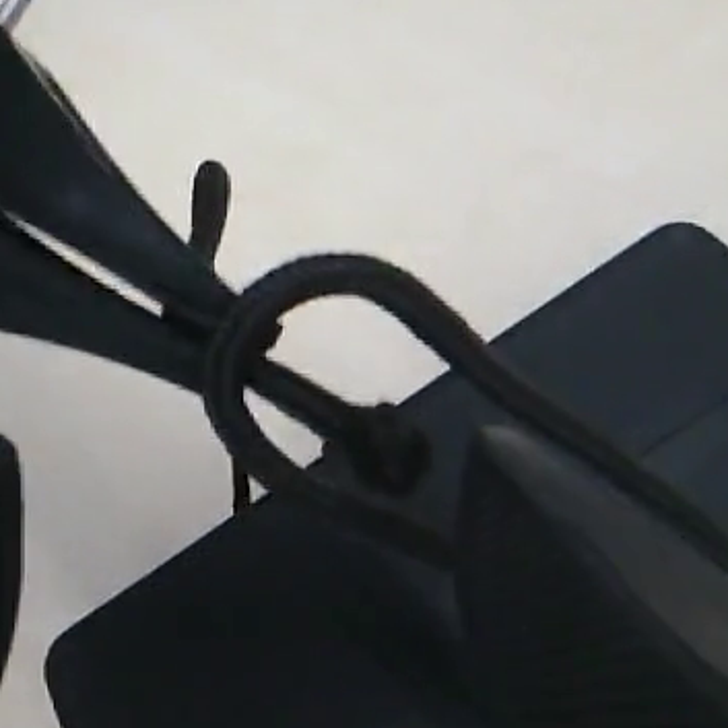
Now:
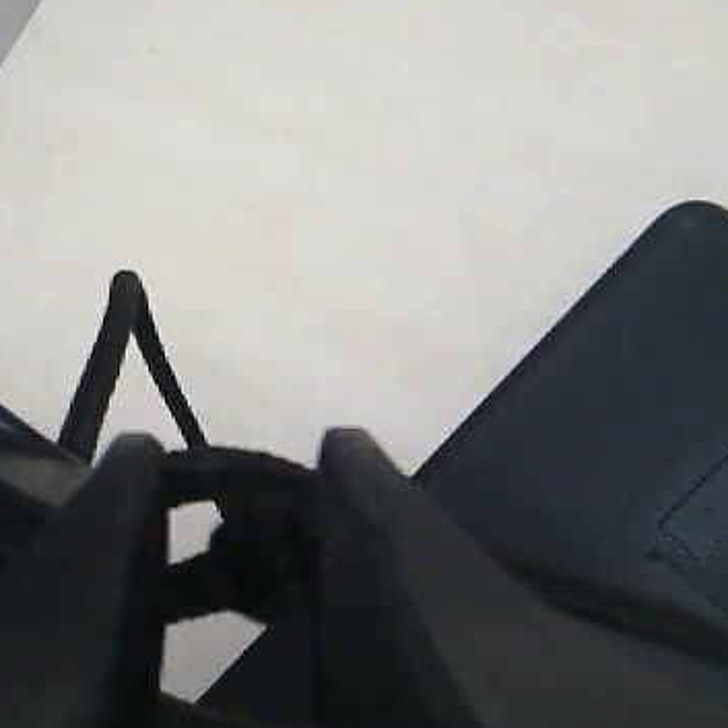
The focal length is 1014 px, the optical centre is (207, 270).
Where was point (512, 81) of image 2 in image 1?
[533, 101]
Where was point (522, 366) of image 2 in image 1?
[516, 332]
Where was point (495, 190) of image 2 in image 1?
[500, 192]
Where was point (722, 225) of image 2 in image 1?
[708, 248]
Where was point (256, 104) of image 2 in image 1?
[291, 72]
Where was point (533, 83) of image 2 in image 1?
[551, 106]
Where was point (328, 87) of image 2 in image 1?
[363, 71]
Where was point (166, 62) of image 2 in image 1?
[209, 17]
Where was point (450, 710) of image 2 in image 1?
on the gripper
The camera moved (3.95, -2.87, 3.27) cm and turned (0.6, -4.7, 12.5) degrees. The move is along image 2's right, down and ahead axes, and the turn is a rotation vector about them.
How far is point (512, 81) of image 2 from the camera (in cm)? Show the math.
Match in image 1: (533, 101)
Lens distortion: small
Without the rotation = (533, 101) rotated by (-0.6, 4.7, -12.5) degrees = (581, 30)
Shift in x = 581 - 512 = 69 px
Pixels from centre = 581 - 207 = 374 px
Depth = (focal length * move right - pixels from centre * move ahead) / shift = (1014 * 3.95 - 374 * 3.27) / 69 = (4005.3 - 1222.98) / 69 = 2782.32 / 69 = 40.3 cm
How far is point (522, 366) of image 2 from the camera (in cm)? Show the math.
Match in image 1: (516, 332)
Lens distortion: small
Without the rotation = (516, 332) rotated by (-0.6, 4.7, -12.5) degrees = (616, 265)
Shift in y = 265 - 366 = -101 px
Pixels from centre = 265 - 270 = -5 px
Depth = (focal length * move down - pixels from centre * move ahead) / shift = (1014 * (-2.87) - (-5) * 3.27) / (-101) = (-2910.18 - (-16.35)) / (-101) = -2893.83 / (-101) = 28.7 cm
